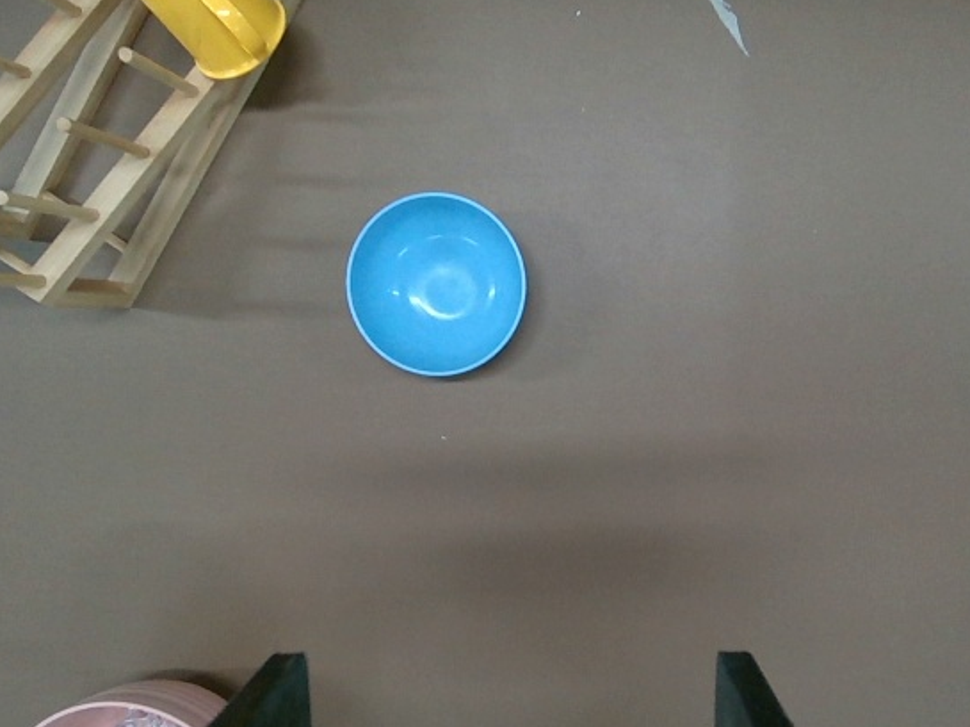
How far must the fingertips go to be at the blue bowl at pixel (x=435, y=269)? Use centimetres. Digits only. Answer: 42.7
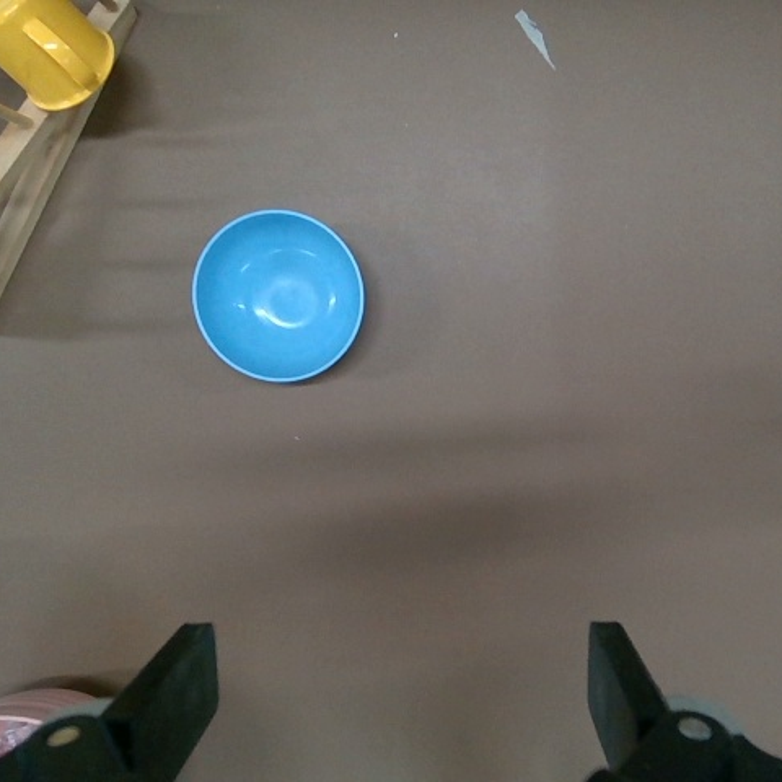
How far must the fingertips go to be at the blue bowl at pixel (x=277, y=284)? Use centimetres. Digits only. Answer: 41.9
